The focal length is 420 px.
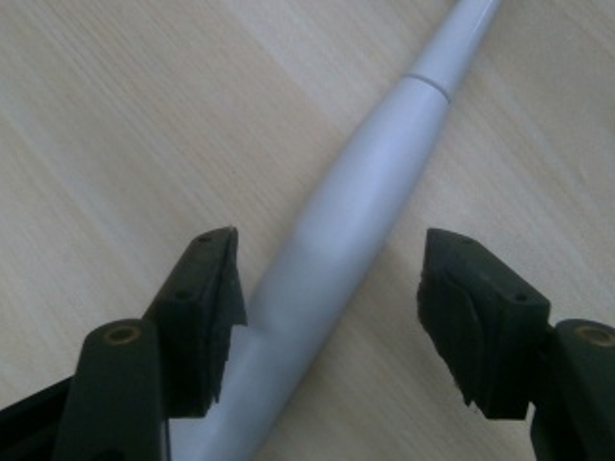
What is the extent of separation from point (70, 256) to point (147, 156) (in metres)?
0.044

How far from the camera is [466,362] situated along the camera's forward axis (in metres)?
0.080

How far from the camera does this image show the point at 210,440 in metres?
0.096

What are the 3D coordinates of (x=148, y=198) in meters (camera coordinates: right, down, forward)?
(-0.055, -0.011, 0.142)

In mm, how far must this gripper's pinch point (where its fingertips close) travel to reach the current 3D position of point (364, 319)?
38

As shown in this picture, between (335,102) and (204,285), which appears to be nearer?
(204,285)

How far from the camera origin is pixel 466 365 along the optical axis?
8.0 cm

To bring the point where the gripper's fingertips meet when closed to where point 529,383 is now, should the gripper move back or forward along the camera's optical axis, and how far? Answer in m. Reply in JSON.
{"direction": "back", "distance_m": 0.039}

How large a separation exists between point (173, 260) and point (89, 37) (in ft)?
0.279

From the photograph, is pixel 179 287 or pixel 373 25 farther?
pixel 373 25

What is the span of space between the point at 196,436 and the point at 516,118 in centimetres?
13.4

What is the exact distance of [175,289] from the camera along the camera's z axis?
0.072 meters

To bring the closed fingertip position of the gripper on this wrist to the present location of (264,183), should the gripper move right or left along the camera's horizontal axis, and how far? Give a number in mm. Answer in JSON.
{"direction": "left", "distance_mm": 19}

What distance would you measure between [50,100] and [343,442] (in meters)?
0.156

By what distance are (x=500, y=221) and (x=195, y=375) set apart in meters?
0.111

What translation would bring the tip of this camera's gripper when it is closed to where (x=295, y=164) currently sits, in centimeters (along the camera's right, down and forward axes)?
(-0.9, -2.9, 2.9)

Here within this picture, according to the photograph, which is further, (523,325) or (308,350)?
(308,350)

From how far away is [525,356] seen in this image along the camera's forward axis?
2.82 inches

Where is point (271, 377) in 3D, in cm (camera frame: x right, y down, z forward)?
(-1.0, 3.9, 11.1)

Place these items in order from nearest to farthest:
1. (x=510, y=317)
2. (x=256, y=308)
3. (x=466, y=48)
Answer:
(x=510, y=317), (x=256, y=308), (x=466, y=48)

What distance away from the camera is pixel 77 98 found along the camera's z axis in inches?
5.67

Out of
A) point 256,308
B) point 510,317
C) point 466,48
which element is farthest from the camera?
point 466,48

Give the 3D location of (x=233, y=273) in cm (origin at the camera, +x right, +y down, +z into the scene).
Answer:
(-1.7, 1.0, 9.4)

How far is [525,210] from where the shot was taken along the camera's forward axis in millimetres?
139

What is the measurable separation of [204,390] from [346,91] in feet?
0.351

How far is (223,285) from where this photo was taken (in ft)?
0.275

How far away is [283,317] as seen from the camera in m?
0.114
